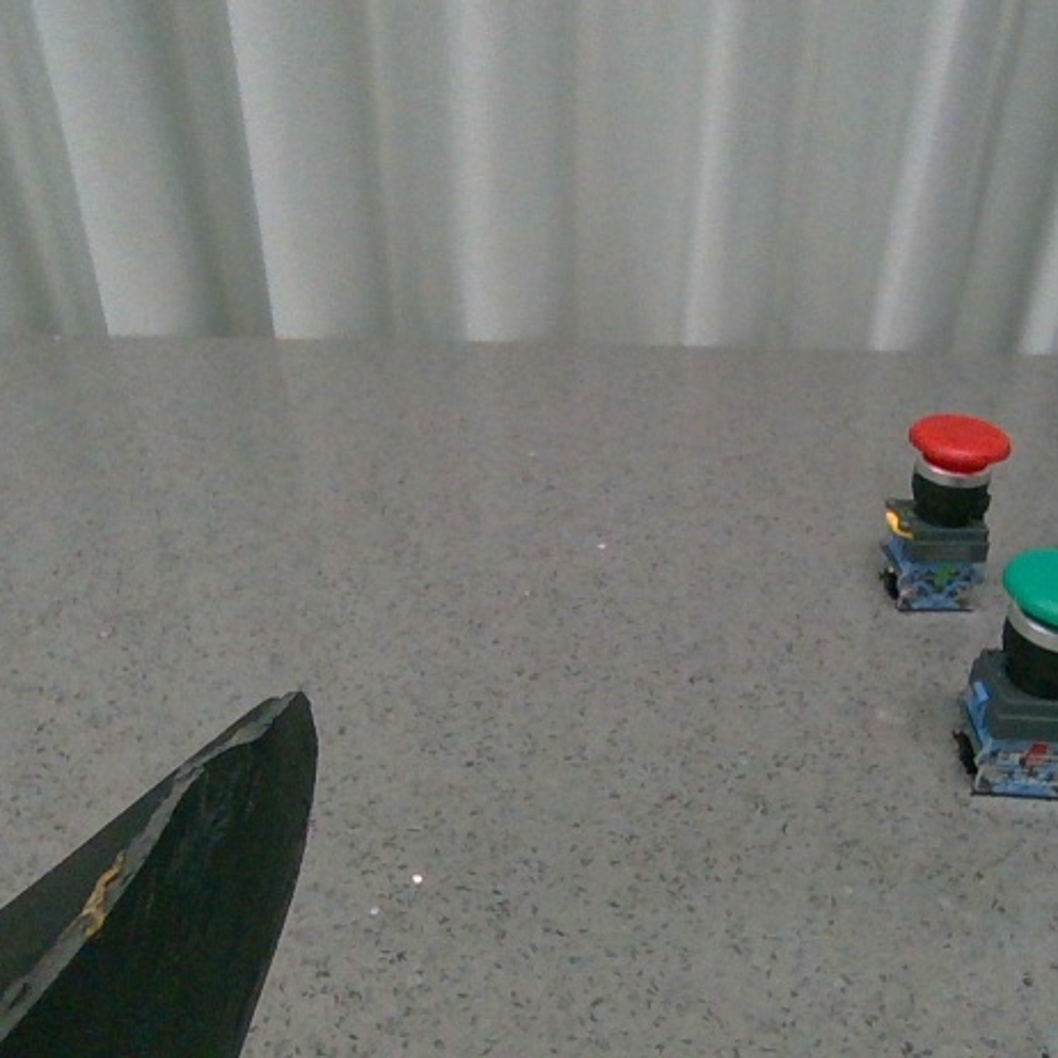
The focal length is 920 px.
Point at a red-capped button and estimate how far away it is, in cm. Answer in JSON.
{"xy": [962, 445], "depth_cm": 34.8}
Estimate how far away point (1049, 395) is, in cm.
59.9
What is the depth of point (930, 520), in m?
0.366
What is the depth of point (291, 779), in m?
0.092
